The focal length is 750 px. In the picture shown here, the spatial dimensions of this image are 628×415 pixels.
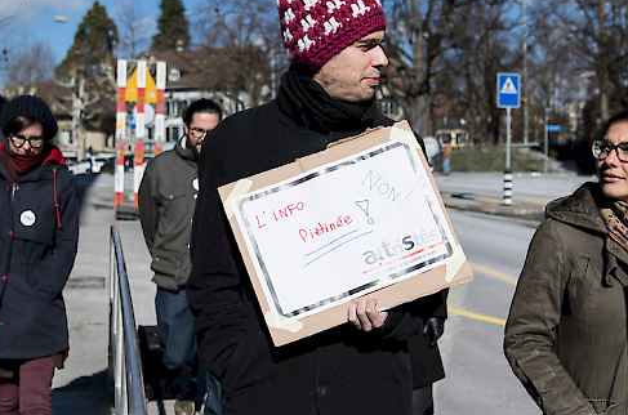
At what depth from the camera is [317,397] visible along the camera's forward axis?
1903 mm

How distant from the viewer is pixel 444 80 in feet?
165

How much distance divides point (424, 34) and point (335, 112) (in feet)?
115

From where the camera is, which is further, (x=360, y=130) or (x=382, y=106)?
(x=382, y=106)

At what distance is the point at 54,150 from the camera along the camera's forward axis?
3878 millimetres

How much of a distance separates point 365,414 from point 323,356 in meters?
0.19

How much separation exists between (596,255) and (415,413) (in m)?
1.18

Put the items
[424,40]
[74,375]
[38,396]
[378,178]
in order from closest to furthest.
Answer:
[378,178]
[38,396]
[74,375]
[424,40]

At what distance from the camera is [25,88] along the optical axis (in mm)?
69281

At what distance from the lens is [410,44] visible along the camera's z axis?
36533 millimetres

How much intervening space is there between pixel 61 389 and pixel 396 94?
3305cm

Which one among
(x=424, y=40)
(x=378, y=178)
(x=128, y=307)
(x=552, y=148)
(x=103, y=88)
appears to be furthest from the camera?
(x=103, y=88)

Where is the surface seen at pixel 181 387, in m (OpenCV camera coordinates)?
(-0.87, 1.18, 4.94)

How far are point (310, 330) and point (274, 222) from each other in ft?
0.92

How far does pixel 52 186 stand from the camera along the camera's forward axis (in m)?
3.73

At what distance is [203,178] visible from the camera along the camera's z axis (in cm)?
203

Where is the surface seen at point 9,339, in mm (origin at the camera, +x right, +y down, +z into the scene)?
(-1394, 607, 3500)

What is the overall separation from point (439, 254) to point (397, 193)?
0.60 ft

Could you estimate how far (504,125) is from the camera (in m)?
64.7

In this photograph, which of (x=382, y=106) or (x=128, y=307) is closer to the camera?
(x=128, y=307)

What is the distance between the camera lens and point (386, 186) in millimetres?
1874

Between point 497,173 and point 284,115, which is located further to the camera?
point 497,173

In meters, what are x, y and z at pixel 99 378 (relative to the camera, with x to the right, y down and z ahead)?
(-1.69, 1.35, 6.00)
